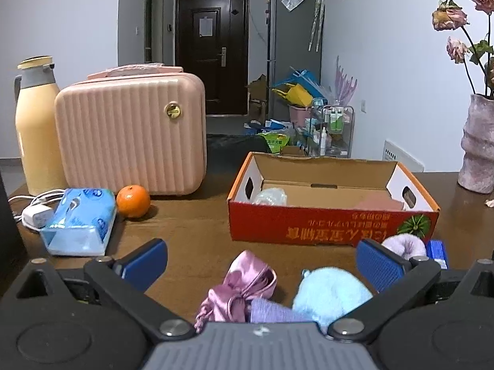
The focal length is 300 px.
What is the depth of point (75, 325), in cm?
5.1
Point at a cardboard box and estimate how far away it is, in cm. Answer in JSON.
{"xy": [322, 214], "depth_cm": 41.2}
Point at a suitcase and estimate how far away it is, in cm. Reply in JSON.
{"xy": [130, 124], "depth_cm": 49.9}
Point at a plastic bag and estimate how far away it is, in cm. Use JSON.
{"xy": [269, 194], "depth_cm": 47.4}
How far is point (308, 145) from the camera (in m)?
2.468
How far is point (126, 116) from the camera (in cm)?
49.2
